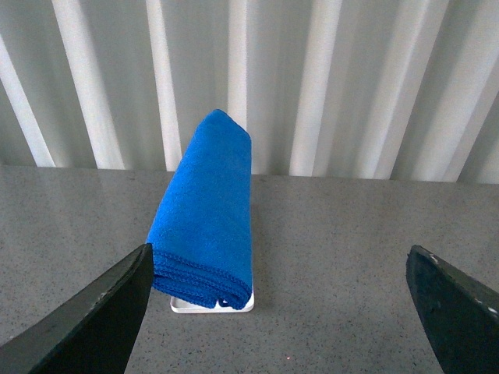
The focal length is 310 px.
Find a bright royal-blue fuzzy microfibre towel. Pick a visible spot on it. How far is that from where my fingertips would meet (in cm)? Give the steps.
Where the fingertips would meet: pixel (276, 257), depth ≈ 10.2 cm
Bright royal-blue fuzzy microfibre towel: pixel (199, 234), depth ≈ 27.8 cm
Ahead = object depth - fingertip depth = 27.8 - 10.2 = 17.6 cm
Right of the fingertips ≈ -5.3 cm
Down from the fingertips ≈ 1.7 cm
Distance = sqrt(ahead^2 + right^2 + down^2) = sqrt(17.6^2 + (-5.3)^2 + 1.7^2) = 18.5 cm
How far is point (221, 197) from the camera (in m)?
0.334
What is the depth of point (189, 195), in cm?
31.2
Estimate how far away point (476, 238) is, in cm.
55.5
